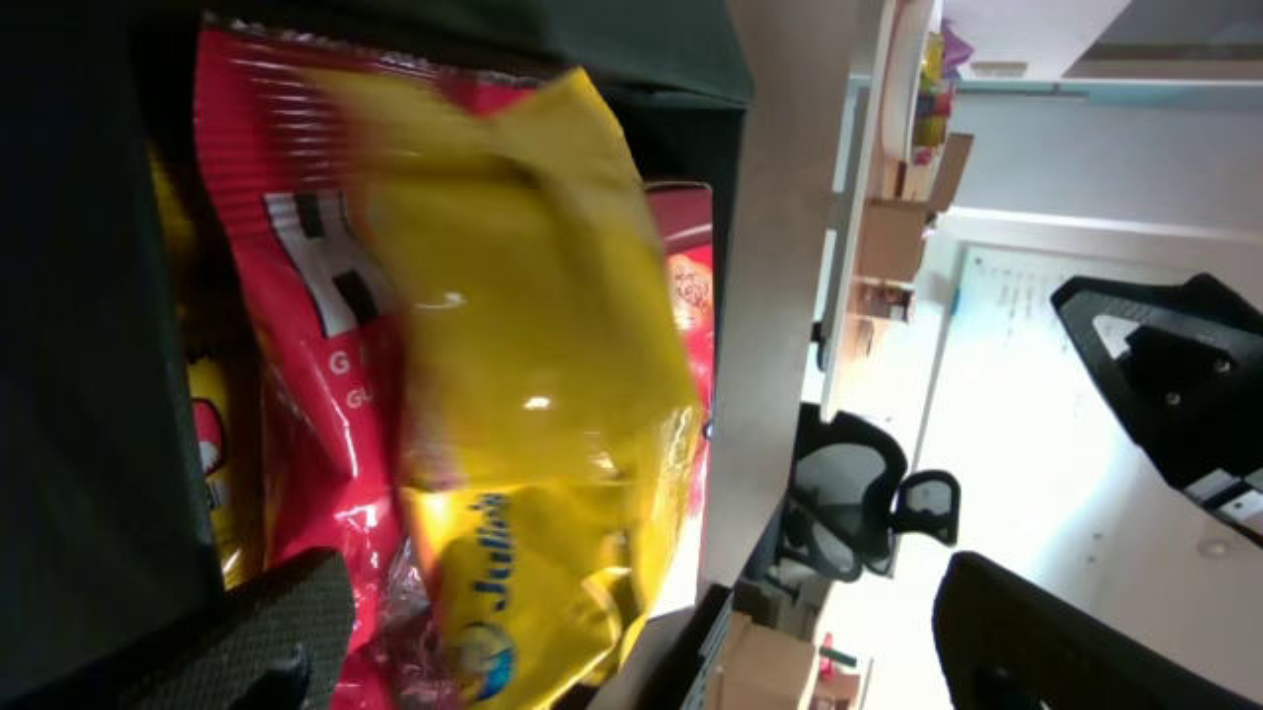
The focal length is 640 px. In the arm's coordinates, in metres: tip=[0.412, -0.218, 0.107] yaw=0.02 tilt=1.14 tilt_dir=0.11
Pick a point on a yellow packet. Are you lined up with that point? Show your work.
Yellow packet: pixel (555, 411)
Where the gripper would land, going straight down: (455, 525)
Offset right in the picture ≈ 0.017 m
Offset up in the picture ≈ 0.016 m
Picture right, in the arm's axes = (cos(yaw), sin(yaw)) = (cos(0.02), sin(0.02)) = (1.000, 0.020)
Picture up, in the arm's axes = (-sin(yaw), cos(yaw)) = (-0.020, 1.000)
Move = offset right × picture right + offset up × picture up = 0.017 × (1.000, 0.020) + 0.016 × (-0.020, 1.000) = (0.017, 0.016) m
Target = tip + move = (0.412, -0.218) + (0.017, 0.016) = (0.429, -0.202) m
Length of the move = √(0.017² + 0.016²) = 0.023 m
Lined up (within 0.02 m)? 0.023 ≥ 0.02, so no
